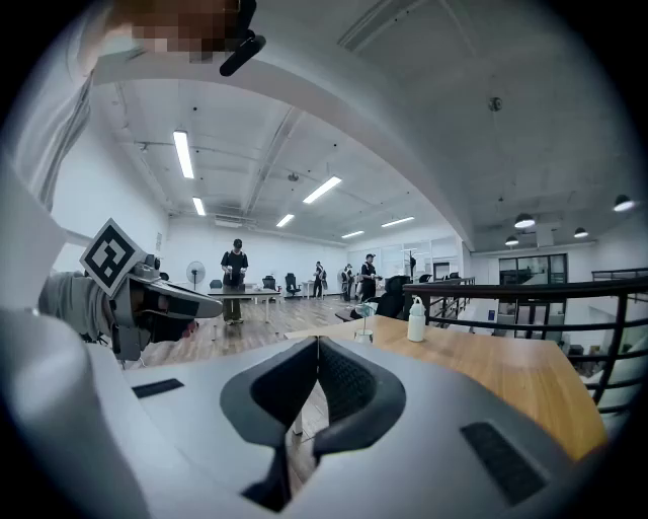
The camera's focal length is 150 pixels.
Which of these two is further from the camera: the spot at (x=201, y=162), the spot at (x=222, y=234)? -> The spot at (x=222, y=234).
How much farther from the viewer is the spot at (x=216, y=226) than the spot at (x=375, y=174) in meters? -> 1.53 m.
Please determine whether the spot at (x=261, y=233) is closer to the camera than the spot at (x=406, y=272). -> No.
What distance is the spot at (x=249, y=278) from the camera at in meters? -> 5.50 m.
